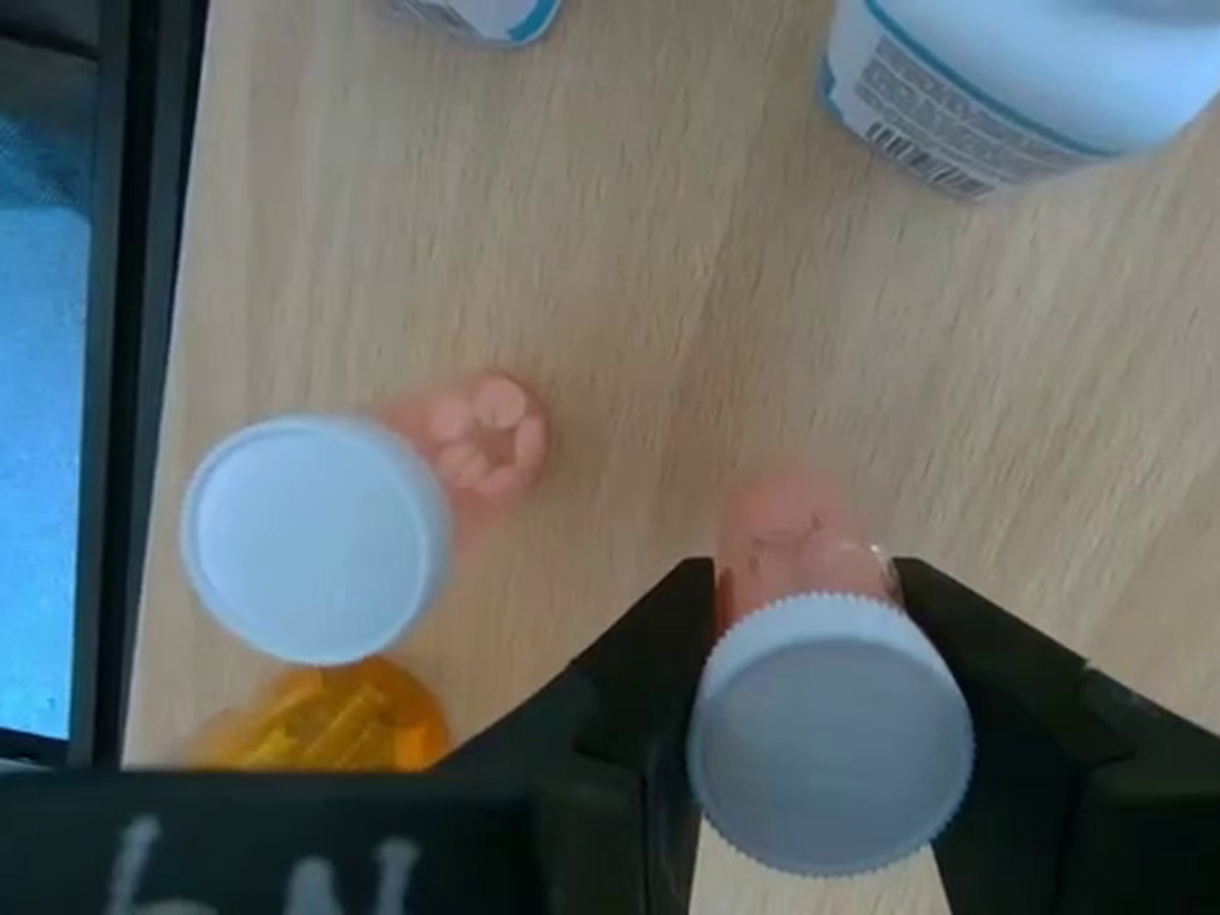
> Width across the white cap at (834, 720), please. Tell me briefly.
Somewhere near 0.025 m.
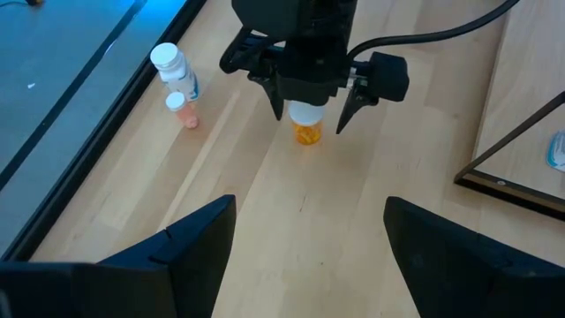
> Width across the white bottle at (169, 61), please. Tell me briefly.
Somewhere near 0.044 m.
